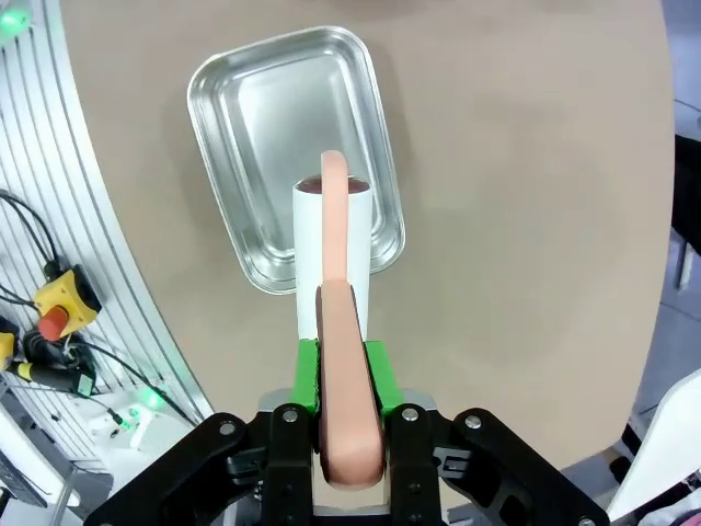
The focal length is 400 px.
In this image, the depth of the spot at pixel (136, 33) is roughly 10 in.
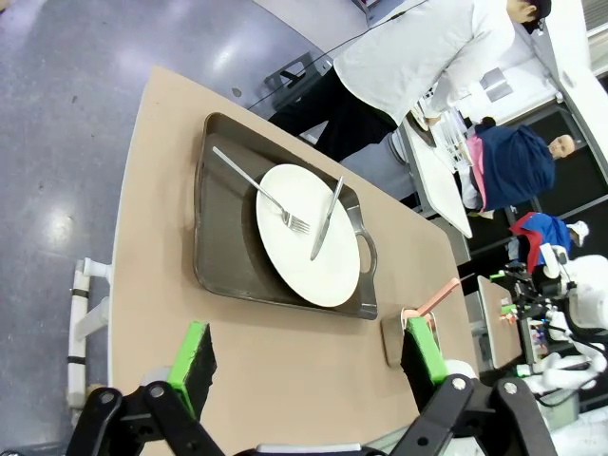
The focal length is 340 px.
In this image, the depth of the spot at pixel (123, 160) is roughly 50 in.
